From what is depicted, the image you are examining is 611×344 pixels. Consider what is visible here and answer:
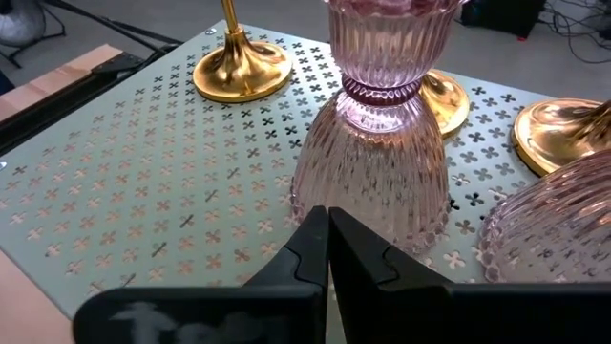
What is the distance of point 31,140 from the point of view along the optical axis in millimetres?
182

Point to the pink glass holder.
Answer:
[333, 195]

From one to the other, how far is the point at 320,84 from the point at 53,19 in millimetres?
3468

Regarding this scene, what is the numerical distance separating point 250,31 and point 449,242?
21.8 centimetres

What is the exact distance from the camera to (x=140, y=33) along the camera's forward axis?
238.0 cm

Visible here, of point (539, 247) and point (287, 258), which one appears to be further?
point (539, 247)

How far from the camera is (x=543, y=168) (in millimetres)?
134

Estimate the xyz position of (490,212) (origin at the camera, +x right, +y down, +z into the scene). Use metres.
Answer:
(0.076, 0.017, 0.127)

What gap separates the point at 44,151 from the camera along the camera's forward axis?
17.5 centimetres

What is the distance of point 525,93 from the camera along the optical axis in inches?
6.97

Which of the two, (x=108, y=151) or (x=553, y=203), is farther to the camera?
(x=108, y=151)

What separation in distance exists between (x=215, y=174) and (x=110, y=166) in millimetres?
59

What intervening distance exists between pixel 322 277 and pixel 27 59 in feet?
9.955

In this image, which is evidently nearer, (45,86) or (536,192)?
(536,192)

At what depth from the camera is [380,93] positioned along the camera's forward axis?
9.7 centimetres

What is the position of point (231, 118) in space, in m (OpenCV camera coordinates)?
(-0.043, -0.031, 0.184)

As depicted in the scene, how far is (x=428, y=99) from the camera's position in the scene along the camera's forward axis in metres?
0.159

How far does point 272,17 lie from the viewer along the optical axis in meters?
2.419
